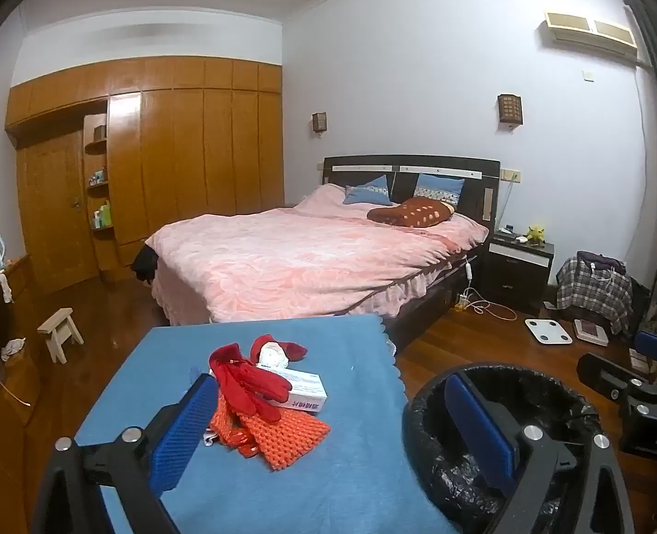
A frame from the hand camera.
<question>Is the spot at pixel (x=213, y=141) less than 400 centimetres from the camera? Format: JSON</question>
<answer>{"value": true}</answer>
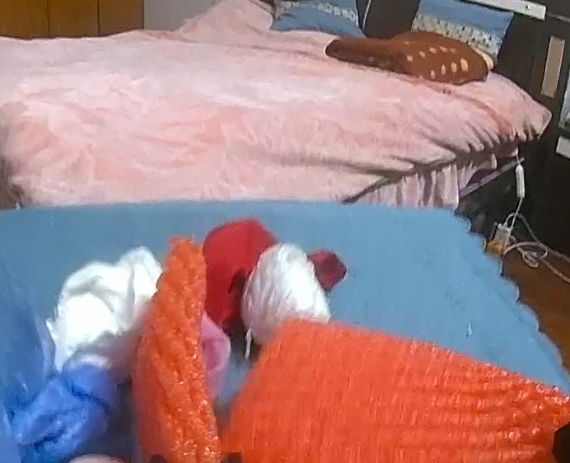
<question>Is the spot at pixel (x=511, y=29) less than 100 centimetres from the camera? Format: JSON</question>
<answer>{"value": false}</answer>
